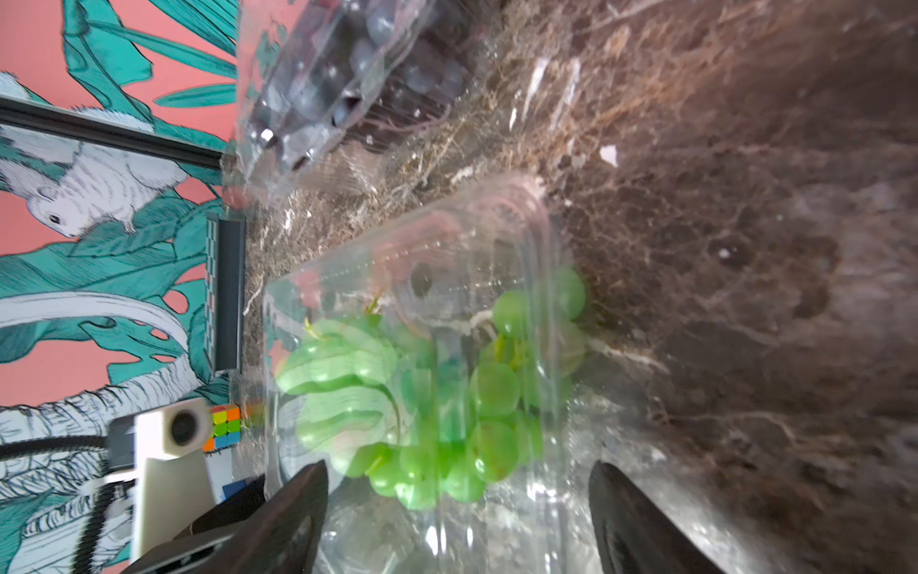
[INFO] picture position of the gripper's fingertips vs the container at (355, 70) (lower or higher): lower
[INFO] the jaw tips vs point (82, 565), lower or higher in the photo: higher
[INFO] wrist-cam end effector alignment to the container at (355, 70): left by 38 mm and up by 104 mm
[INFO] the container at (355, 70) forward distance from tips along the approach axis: 77 mm
